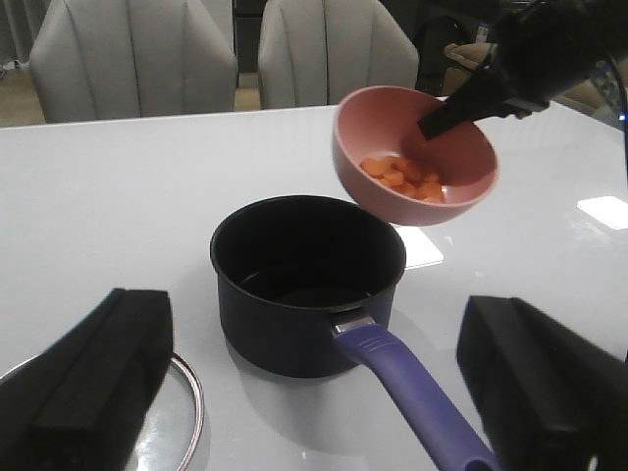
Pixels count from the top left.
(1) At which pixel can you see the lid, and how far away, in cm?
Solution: x=182, y=412, 37.3 centimetres
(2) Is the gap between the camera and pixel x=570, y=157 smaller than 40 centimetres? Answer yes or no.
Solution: no
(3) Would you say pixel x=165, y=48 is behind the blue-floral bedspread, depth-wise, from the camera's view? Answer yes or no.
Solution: no blue-floral bedspread in view
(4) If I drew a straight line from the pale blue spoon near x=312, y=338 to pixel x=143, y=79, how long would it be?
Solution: pale blue spoon not found
